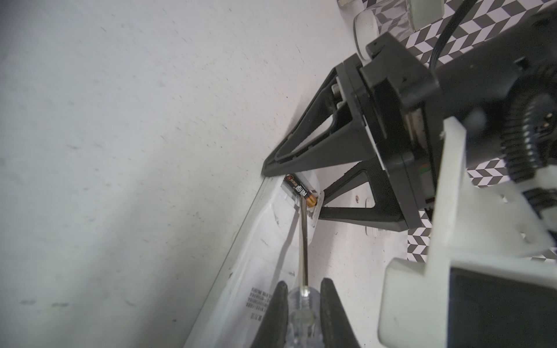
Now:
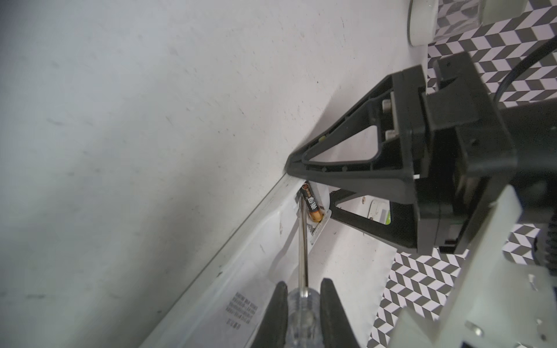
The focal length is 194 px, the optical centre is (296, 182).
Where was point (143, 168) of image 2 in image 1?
[145, 181]
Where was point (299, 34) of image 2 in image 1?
[262, 61]
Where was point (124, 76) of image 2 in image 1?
[123, 106]
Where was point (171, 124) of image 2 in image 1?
[166, 142]
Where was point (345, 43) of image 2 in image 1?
[304, 64]
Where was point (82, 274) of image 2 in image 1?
[100, 281]
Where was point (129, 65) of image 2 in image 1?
[127, 97]
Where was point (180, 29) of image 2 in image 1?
[164, 67]
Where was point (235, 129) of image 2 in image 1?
[221, 141]
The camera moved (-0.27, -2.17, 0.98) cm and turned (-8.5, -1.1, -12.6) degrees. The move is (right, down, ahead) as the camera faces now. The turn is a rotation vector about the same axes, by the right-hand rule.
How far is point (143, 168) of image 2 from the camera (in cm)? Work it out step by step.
Match in image 1: (145, 181)
Lens distortion: small
Without the rotation = (145, 181) rotated by (8.5, 1.1, 12.6) degrees = (154, 119)
Shift in y = 119 - 168 = -49 px
Pixels from centre = 119 - 182 = -63 px
Depth = (focal length · move down - pixels from centre · move ahead) / shift = (194 · (-2.17) - (-63) · 0.98) / (-49) = (-420.98 - (-61.74)) / (-49) = -359.24 / (-49) = 7.3 cm
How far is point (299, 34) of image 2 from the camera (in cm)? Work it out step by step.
Match in image 1: (262, 61)
Lens distortion: small, but non-square pixels can throw off triangulation
Depth ≈ 11.9 cm
